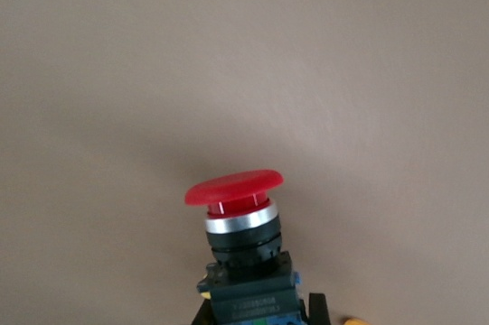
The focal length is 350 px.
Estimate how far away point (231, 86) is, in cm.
27.7
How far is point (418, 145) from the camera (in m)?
0.29
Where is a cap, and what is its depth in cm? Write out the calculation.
Pixel: (234, 189)
Edge pixels: (188, 204), (273, 187)
Span in the image = √((273 - 188)² + (204 - 187)²) = 87 px
Actual span ≈ 3.7 cm
Distance from the camera = focal length × actual span / span in the image = 350 × 3.7 / 87 = 14.9 cm
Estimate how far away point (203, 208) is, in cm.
29.4
